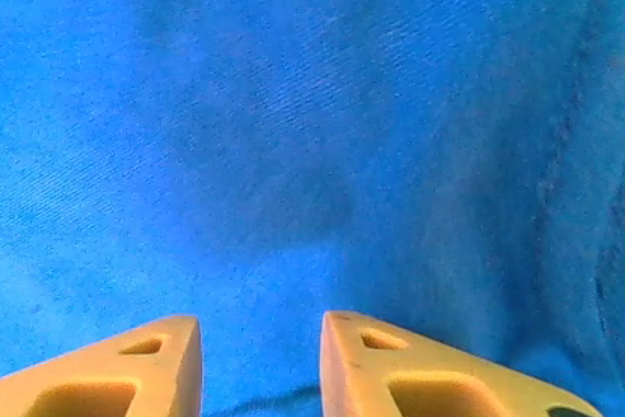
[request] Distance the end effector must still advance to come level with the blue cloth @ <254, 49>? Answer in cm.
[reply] 2.0 cm
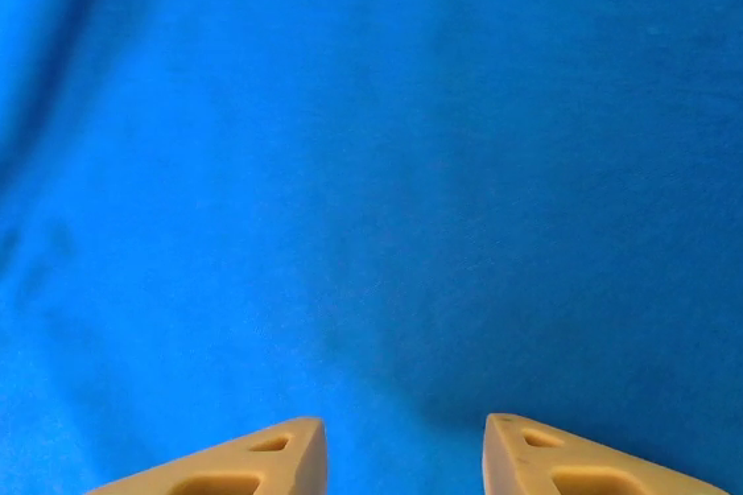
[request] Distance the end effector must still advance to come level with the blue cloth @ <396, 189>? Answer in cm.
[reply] 2.3 cm
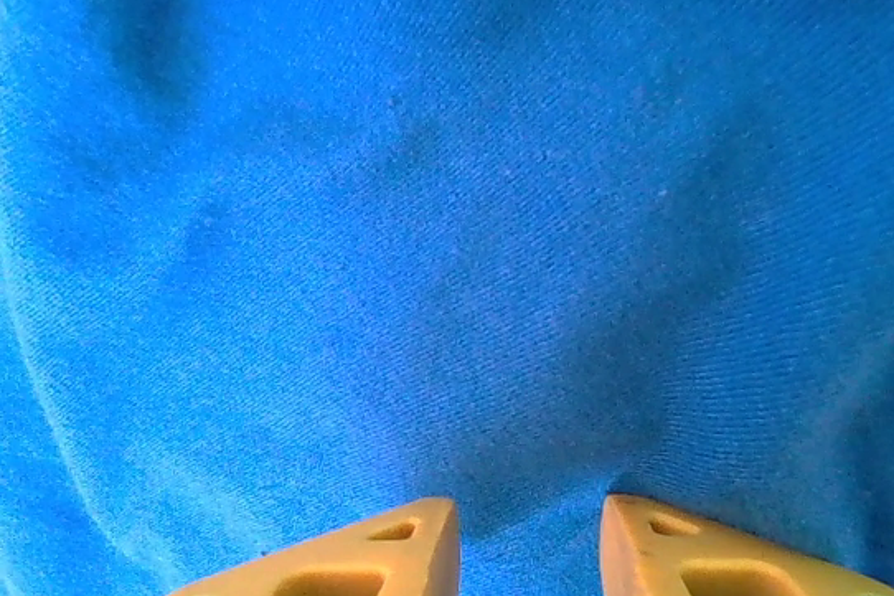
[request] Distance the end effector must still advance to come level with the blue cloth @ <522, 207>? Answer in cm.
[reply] 0.6 cm
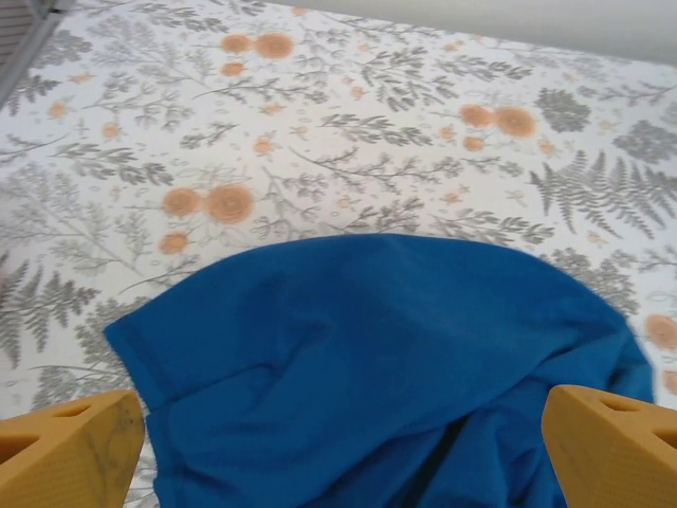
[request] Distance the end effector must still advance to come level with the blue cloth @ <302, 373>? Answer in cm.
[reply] 13.3 cm
